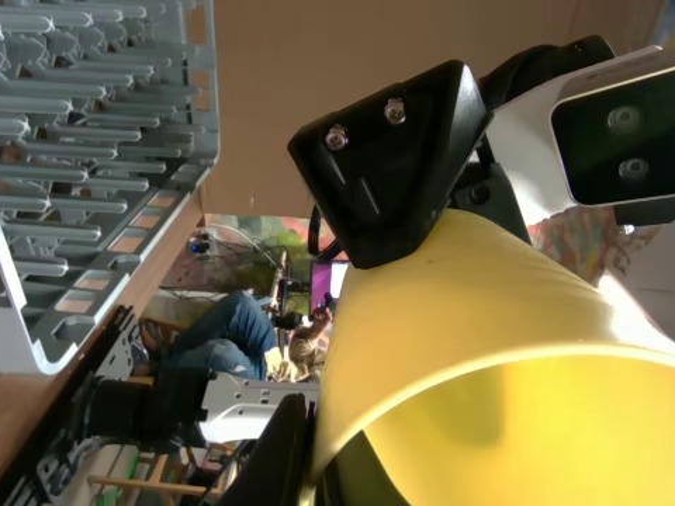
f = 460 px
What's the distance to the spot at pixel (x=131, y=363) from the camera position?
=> 58.7 centimeters
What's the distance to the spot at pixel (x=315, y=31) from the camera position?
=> 77.2 centimeters
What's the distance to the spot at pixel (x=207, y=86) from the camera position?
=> 66.7 centimeters
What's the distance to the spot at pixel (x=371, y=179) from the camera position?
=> 13.2 centimeters
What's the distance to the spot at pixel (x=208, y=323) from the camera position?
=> 204.3 centimeters
